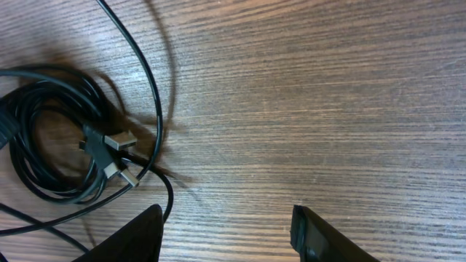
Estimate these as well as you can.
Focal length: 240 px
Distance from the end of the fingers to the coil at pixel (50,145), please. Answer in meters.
0.175m
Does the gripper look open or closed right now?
The gripper is open.
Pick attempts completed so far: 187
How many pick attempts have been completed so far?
187 pick attempts
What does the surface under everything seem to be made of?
Wood, or something wood-grained
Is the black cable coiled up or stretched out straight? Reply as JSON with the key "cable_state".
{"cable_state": "coiled"}
